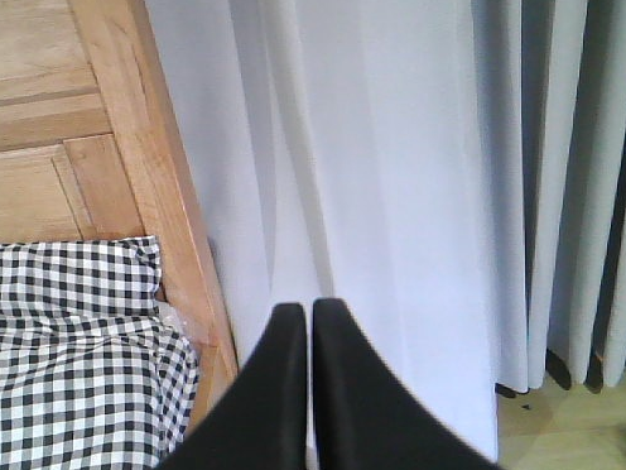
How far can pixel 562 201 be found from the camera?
3.390ft

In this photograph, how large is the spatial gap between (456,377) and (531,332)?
8.88 inches

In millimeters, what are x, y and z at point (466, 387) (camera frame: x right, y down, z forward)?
(251, 247, 1055)

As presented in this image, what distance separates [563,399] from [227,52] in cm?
96.6

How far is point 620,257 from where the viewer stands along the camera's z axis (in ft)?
3.544

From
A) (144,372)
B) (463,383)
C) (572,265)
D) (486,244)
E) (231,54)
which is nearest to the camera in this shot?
(144,372)

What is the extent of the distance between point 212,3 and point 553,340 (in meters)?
0.954

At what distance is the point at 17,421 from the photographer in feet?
2.151

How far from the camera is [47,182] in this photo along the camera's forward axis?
0.787 metres

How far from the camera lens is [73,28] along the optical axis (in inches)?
26.82

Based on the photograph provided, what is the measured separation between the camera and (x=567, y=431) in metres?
1.254

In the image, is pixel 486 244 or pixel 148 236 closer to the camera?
pixel 148 236

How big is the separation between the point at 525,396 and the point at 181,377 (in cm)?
80.7

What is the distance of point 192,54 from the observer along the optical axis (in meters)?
0.833

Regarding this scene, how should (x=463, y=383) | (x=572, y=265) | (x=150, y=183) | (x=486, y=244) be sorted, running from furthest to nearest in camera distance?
(x=572, y=265) > (x=463, y=383) > (x=486, y=244) > (x=150, y=183)

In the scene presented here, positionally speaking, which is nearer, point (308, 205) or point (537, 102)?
point (308, 205)

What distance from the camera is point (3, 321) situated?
0.768 m

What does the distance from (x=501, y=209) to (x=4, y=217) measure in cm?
74.3

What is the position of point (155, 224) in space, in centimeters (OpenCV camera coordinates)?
(-20.3, -1.4, 80.9)

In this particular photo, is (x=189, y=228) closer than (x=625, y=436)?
Yes

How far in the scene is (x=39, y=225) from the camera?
0.820 m

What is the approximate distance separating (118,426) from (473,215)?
21.52 inches

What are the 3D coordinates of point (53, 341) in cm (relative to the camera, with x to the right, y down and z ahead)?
(-30.3, 12.4, 74.3)
